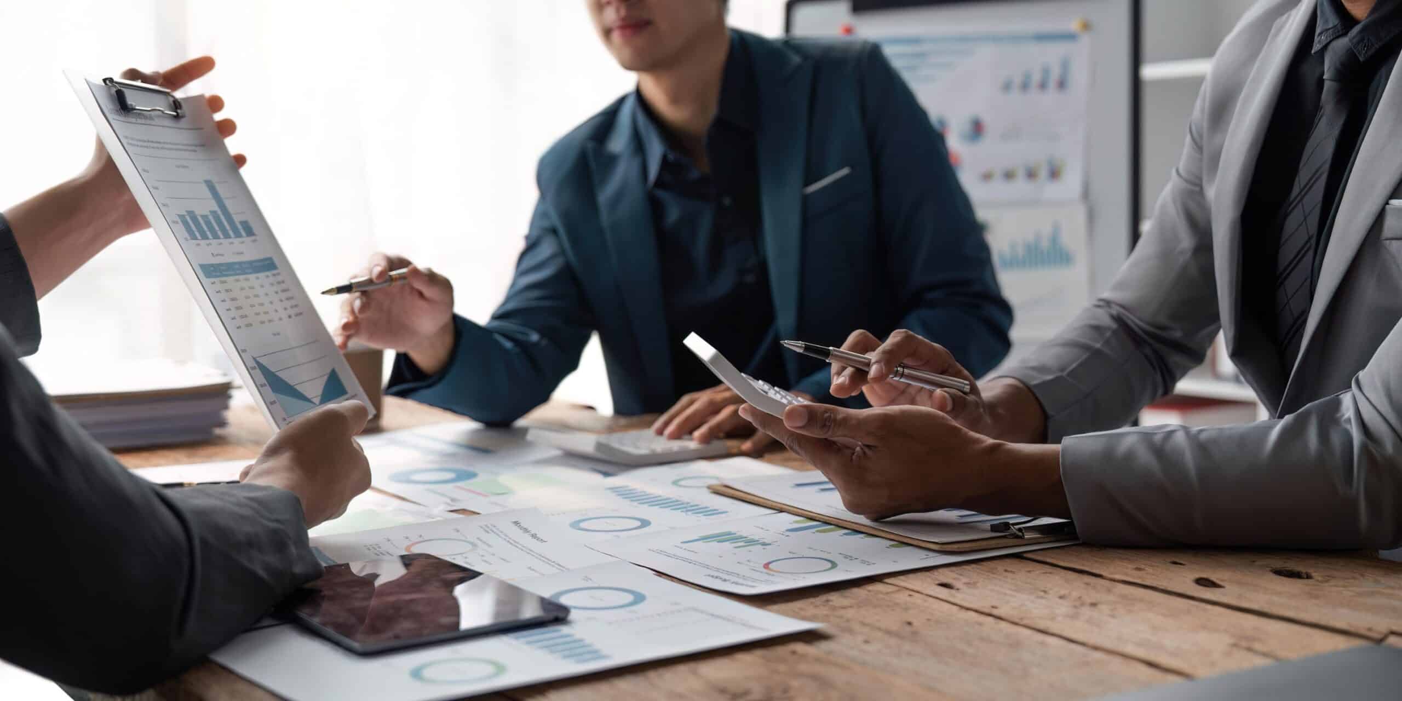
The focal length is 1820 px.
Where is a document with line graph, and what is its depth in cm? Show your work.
Pixel: (219, 246)
Endpoints: (109, 80), (320, 403)
Span in the image = sqrt((320 - 109)**2 + (403 - 80)**2) = 386 px
Physical span ~ 30.6 cm
Distance from the camera = focal length * physical span / span in the image = 1820 * 30.6 / 386 = 144.3 cm
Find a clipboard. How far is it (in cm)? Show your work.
Pixel: (993, 539)
Endpoints: (710, 488), (1074, 539)
Span in the image = sqrt((1074 - 710)**2 + (539 - 488)**2) = 368 px
Physical span ~ 25.5 cm
Distance from the camera = focal length * physical span / span in the image = 1820 * 25.5 / 368 = 126.1 cm
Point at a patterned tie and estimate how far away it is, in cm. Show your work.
Pixel: (1310, 201)
Endpoints: (1287, 369), (1343, 35)
Span in the image = sqrt((1343 - 1287)**2 + (369 - 35)**2) = 339 px
Physical span ~ 26.9 cm
Distance from the camera = focal length * physical span / span in the image = 1820 * 26.9 / 339 = 144.4 cm
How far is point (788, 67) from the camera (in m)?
2.00
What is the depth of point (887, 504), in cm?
128.2
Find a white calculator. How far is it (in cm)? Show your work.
Pixel: (627, 446)
Endpoints: (526, 439), (728, 453)
Span in the image = sqrt((728 - 526)**2 + (453 - 439)**2) = 202 px
Physical span ~ 17.7 cm
Distance from the camera = focal length * physical span / span in the image = 1820 * 17.7 / 202 = 159.5 cm
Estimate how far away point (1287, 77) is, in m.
1.47
